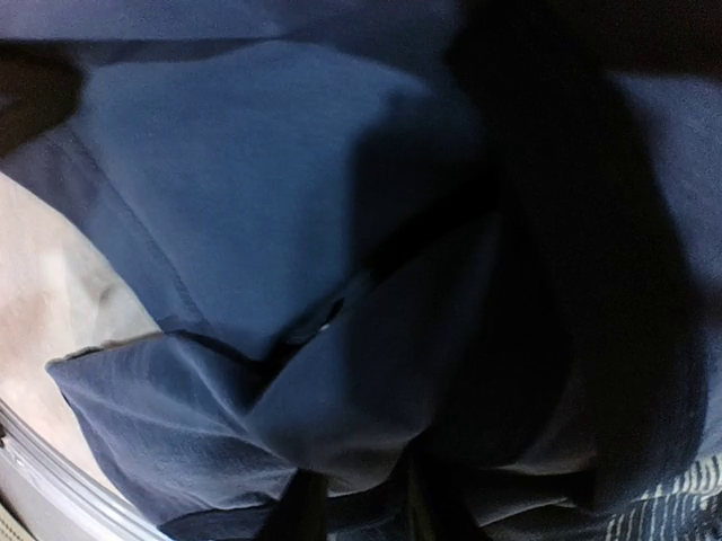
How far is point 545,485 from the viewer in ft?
0.230

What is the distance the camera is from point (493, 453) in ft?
0.207

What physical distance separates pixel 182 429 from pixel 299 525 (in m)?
0.057

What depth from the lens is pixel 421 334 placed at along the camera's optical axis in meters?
0.069

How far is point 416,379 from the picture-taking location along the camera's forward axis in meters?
0.069

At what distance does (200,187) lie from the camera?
84 mm

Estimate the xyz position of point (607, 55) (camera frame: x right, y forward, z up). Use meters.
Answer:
(0.038, 0.046, 0.034)

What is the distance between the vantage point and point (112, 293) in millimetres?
129

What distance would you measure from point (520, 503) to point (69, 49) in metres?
0.160

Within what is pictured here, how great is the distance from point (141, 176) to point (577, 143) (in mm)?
96

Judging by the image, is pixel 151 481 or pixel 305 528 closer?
pixel 305 528

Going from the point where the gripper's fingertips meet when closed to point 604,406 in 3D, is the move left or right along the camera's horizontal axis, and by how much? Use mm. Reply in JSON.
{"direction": "right", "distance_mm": 40}

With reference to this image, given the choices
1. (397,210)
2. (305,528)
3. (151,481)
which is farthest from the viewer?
(151,481)

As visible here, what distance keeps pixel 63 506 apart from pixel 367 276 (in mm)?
409

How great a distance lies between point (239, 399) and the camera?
0.286 ft

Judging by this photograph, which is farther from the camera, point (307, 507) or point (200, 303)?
point (200, 303)

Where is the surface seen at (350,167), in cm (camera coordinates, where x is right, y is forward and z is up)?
(-0.3, 7.7, 2.1)

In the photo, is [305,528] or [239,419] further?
[239,419]

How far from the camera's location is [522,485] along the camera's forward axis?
0.073 metres

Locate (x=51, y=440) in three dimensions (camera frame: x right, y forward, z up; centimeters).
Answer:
(-22.8, 19.8, -12.5)

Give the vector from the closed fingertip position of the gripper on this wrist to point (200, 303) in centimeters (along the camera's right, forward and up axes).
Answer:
(-4.5, 0.4, 4.3)

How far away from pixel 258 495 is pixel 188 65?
120 mm

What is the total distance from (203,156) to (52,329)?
151mm

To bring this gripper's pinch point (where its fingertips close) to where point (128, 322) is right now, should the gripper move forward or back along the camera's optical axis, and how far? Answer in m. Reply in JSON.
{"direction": "forward", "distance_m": 0.038}

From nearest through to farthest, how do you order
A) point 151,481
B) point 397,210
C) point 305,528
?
point 305,528 < point 397,210 < point 151,481

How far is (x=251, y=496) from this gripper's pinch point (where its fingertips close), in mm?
41

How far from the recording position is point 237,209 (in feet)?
0.277
